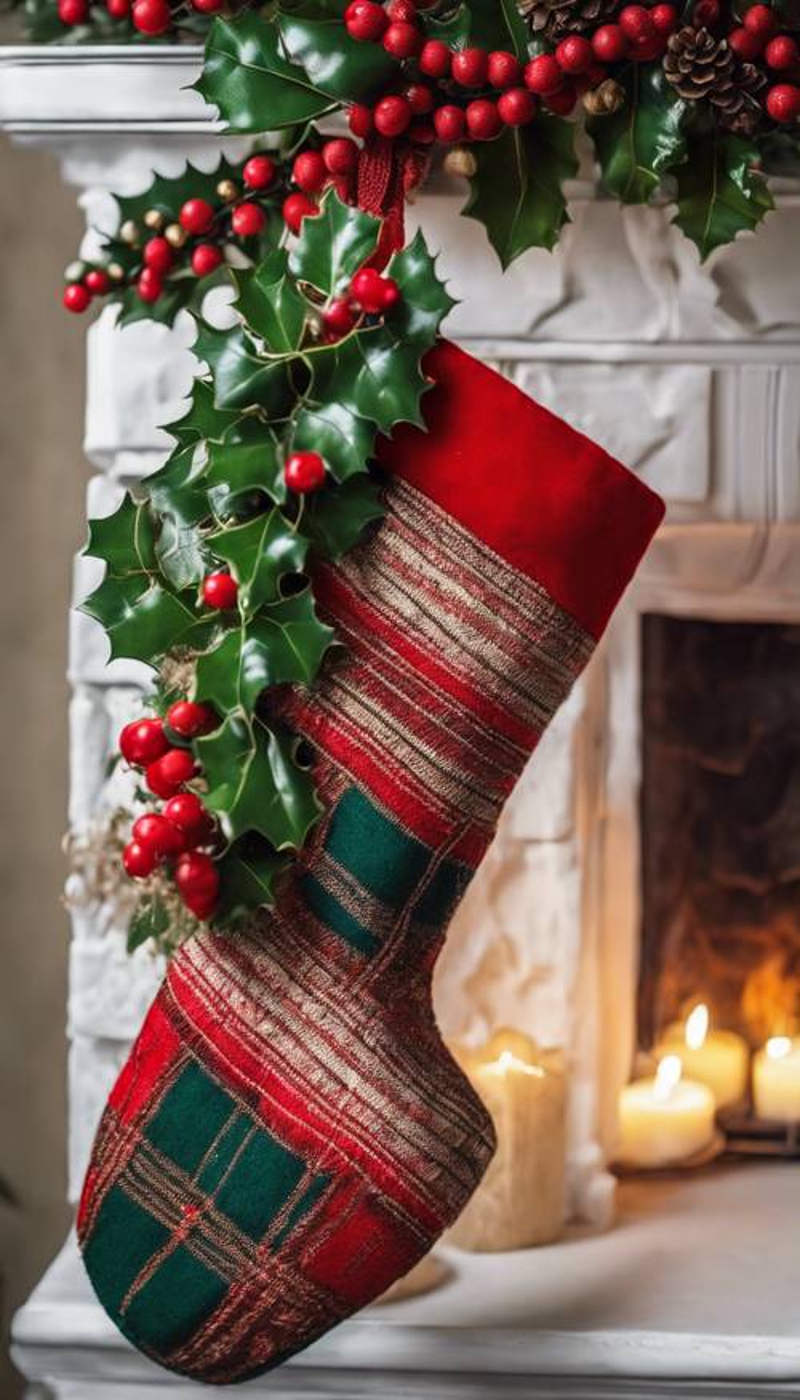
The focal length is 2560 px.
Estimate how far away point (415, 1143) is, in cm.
105.3
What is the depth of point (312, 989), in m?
1.055
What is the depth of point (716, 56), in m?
1.068
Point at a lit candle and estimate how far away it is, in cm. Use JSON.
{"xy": [520, 1146], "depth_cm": 122.3}
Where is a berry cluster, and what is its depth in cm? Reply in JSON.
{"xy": [180, 810], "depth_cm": 101.4}
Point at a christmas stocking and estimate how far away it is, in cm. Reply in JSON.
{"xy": [335, 983], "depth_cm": 105.4}
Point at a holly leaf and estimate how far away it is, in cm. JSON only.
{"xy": [524, 186], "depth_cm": 111.4}
